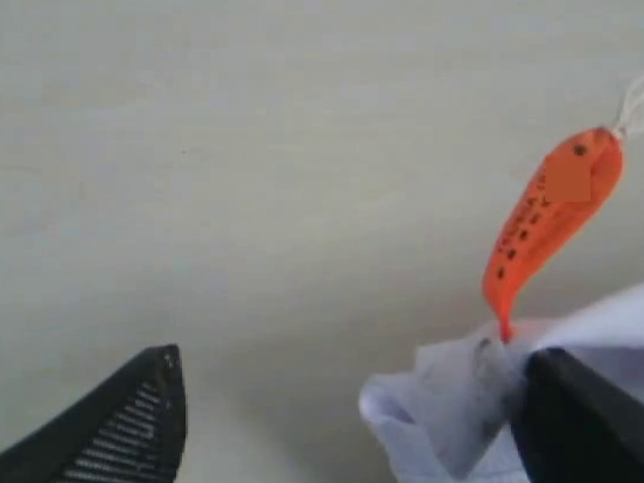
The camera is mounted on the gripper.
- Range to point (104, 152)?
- 24 centimeters
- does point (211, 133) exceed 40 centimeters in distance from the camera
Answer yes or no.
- no
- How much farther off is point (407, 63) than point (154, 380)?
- 13 centimeters
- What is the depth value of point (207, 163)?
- 23 centimeters
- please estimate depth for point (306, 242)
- 21 centimeters
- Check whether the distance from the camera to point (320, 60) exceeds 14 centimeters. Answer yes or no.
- yes
